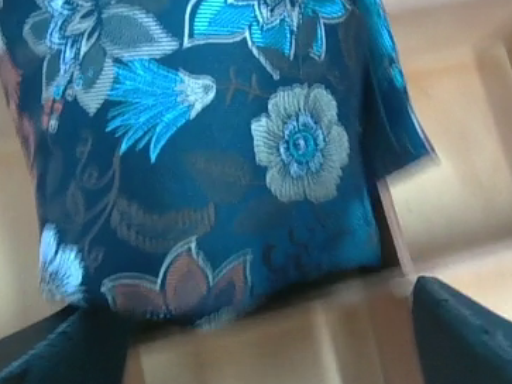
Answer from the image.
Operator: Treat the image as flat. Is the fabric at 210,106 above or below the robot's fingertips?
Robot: above
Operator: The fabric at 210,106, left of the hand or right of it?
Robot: left
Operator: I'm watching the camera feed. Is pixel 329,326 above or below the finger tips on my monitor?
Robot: below
